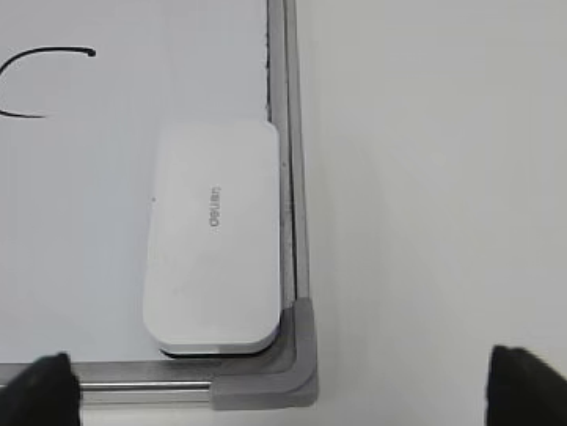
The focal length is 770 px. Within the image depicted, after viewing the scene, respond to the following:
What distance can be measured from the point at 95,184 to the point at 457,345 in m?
0.204

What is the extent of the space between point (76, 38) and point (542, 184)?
0.290 meters

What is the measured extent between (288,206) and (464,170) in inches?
4.01

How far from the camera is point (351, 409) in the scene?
0.340 metres

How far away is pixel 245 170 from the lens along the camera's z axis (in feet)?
1.273

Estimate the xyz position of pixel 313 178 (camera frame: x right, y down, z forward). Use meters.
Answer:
(0.016, -0.019, 0.421)

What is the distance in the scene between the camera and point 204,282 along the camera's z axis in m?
0.344

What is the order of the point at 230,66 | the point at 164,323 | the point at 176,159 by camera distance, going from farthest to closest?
1. the point at 230,66
2. the point at 176,159
3. the point at 164,323

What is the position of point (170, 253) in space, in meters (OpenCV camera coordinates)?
(-0.052, 0.019, 0.357)

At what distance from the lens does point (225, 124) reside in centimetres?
40.4

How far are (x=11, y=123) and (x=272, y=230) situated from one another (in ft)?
0.573

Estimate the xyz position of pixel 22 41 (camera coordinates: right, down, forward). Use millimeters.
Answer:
(-159, -104, 479)

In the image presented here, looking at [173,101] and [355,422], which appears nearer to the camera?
[355,422]

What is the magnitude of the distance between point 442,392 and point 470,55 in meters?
0.229

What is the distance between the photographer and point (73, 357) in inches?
13.72

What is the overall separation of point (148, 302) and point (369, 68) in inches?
8.61

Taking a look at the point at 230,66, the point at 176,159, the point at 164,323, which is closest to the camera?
the point at 164,323

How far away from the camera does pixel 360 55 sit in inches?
18.92

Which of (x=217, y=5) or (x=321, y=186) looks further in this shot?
(x=217, y=5)

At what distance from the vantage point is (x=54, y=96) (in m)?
0.451

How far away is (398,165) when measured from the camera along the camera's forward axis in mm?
427

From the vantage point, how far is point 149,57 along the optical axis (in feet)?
1.547

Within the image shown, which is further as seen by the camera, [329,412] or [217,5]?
[217,5]
